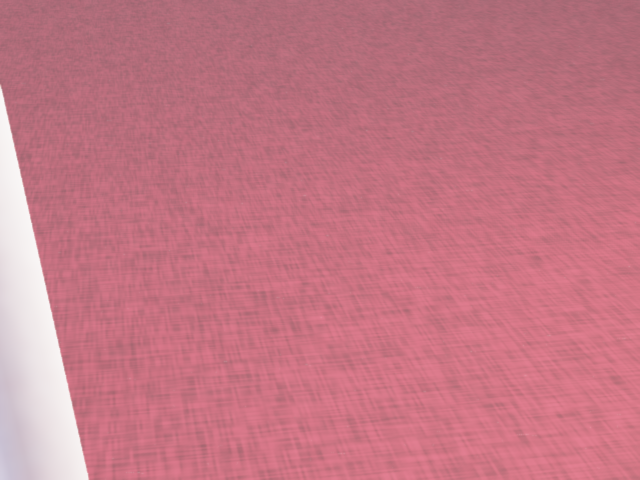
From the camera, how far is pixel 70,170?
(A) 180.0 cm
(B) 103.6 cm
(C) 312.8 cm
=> (A) 180.0 cm
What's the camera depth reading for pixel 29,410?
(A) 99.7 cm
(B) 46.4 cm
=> (B) 46.4 cm
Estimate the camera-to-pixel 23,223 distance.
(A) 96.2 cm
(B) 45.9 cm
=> (B) 45.9 cm
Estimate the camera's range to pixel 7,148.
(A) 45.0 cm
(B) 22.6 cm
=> (A) 45.0 cm
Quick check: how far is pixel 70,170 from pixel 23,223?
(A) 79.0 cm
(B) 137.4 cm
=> (B) 137.4 cm
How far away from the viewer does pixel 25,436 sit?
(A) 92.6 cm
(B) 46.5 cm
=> (B) 46.5 cm
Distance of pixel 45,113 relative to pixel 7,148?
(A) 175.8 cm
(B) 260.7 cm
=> (A) 175.8 cm
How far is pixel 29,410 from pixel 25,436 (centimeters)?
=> 1.1 cm
